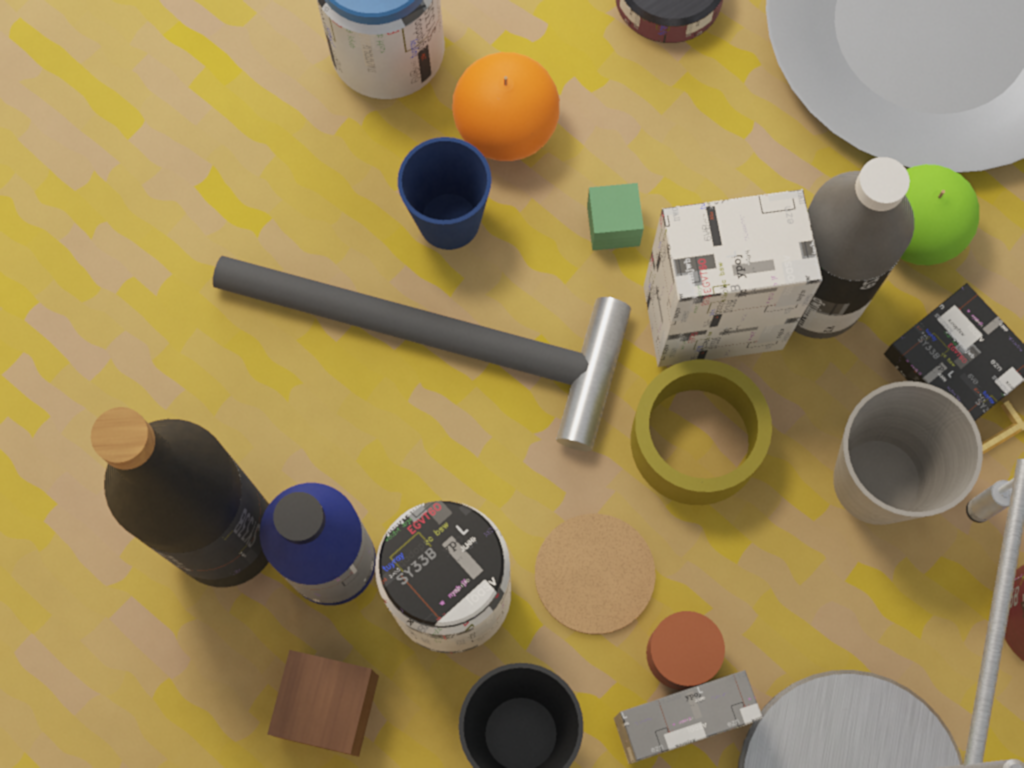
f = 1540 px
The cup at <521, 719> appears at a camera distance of 106 centimetres.
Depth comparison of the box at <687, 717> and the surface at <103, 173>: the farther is the surface at <103, 173>.
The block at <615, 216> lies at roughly 112 centimetres from the camera.
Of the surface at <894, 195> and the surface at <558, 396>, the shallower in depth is the surface at <894, 195>.
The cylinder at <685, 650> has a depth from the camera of 103 centimetres.
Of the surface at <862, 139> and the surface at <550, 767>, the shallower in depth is the surface at <550, 767>.
